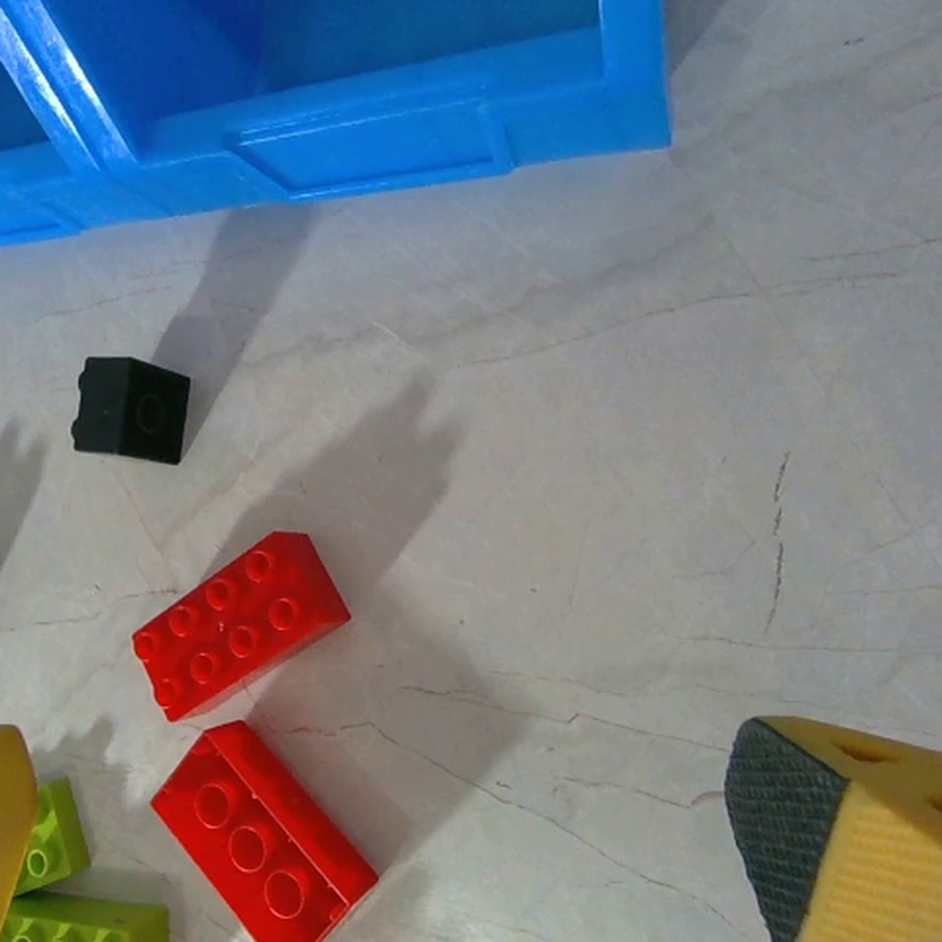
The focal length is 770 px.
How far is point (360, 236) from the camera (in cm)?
25.2
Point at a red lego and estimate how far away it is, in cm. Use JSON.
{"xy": [275, 858], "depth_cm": 21.8}
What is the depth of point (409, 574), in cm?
23.2
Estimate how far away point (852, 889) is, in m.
0.072
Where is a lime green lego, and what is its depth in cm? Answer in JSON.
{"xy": [57, 852], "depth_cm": 26.3}
